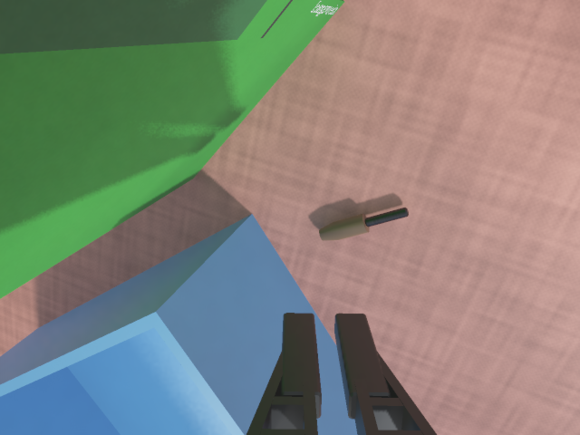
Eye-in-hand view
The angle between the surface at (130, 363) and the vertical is 90 degrees.
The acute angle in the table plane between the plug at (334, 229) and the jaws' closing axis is 24 degrees.
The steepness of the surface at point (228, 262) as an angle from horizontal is 90 degrees.
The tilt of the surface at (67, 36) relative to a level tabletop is 90 degrees.
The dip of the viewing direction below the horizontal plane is 62 degrees.
